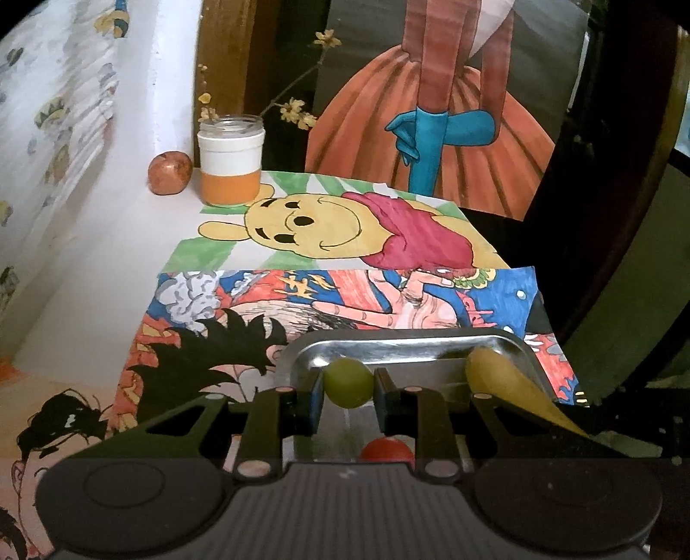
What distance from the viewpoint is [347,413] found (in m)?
0.196

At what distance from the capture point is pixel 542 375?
22.0cm

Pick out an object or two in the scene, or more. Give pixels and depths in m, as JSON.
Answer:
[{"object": "banana", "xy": [509, 381], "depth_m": 0.181}, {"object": "white-and-orange jar", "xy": [231, 166], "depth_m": 0.342}, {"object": "metal tray", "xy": [401, 345], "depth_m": 0.235}, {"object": "small round green fruit", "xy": [348, 382], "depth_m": 0.134}, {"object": "reddish fruit", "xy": [169, 173], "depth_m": 0.358}]

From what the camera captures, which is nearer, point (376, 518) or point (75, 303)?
point (376, 518)

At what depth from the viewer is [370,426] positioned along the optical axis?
0.192 m

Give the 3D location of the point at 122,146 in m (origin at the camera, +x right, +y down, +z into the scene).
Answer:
(-0.293, -0.199, 0.304)

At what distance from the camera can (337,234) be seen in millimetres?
363

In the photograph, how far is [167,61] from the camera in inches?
12.30

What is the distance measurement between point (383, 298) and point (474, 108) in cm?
58.2

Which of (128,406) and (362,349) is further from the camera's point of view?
(362,349)

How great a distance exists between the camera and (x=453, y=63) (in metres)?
0.513

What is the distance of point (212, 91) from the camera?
1.161ft

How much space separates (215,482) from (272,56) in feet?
2.240

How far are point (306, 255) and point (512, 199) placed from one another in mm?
674

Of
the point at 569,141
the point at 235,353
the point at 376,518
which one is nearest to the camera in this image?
the point at 376,518

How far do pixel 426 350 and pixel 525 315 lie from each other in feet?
0.421

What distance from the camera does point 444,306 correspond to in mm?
279

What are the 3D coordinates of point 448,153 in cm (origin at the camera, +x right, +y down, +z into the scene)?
(23.3, -33.5, 65.8)
